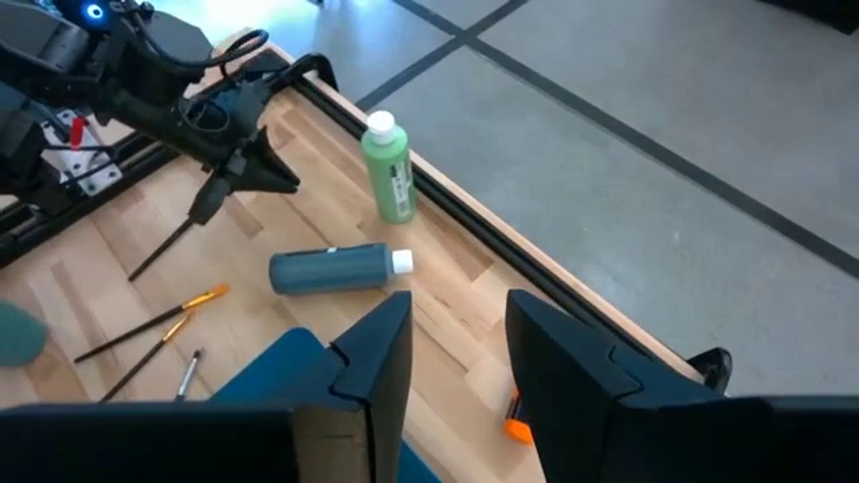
If you swept your eyes up from the bottom edge of the picture, which of the grey-blue bottle at (356, 267) or the green bottle at (385, 140) would you come to first?
the grey-blue bottle
To line up the gripper with the green bottle at (385, 140), which way, right or left, should the gripper be moved in the camera's view?
left
